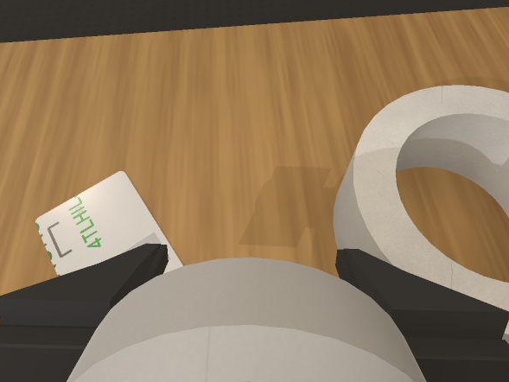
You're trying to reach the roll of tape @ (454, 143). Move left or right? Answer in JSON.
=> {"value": "right"}
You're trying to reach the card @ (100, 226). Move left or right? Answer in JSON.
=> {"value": "left"}
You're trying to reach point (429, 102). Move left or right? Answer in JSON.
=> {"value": "right"}
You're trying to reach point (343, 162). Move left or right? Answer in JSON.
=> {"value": "right"}
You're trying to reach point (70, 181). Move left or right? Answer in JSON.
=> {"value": "left"}
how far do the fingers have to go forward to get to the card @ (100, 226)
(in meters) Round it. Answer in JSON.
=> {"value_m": 0.06}
